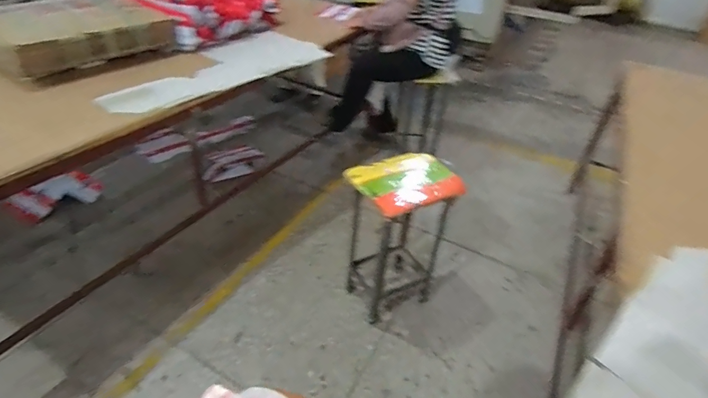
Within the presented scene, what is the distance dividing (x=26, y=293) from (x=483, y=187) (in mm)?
2153

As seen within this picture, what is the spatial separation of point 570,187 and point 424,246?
1.001 m

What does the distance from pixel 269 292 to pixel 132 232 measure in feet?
2.051

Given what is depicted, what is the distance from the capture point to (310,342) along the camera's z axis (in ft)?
4.443

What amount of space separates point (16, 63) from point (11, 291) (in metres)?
0.790

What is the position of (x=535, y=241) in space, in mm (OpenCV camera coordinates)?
(732, 170, 1632)

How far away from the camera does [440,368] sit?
1.328 meters

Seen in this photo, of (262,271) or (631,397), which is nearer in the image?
(631,397)

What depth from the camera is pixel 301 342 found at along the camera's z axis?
1.353 metres

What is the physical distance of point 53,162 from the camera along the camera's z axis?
92.0cm

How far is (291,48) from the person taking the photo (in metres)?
1.437

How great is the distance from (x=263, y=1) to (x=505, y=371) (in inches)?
65.12

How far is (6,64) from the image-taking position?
114.2 centimetres

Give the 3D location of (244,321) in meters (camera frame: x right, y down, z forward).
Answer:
(-0.375, 0.418, 1.382)

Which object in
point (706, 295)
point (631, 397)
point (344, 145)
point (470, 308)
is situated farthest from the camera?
point (344, 145)

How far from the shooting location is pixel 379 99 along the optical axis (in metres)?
1.905

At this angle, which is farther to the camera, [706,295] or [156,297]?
[156,297]

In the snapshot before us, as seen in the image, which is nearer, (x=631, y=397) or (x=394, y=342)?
(x=631, y=397)

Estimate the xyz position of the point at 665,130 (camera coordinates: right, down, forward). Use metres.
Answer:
(1.140, -0.249, 1.480)

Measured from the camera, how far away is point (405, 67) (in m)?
1.795

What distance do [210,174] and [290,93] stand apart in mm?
897

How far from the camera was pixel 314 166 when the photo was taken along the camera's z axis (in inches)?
83.54

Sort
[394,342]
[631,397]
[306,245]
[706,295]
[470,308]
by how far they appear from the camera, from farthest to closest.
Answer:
1. [306,245]
2. [470,308]
3. [394,342]
4. [706,295]
5. [631,397]
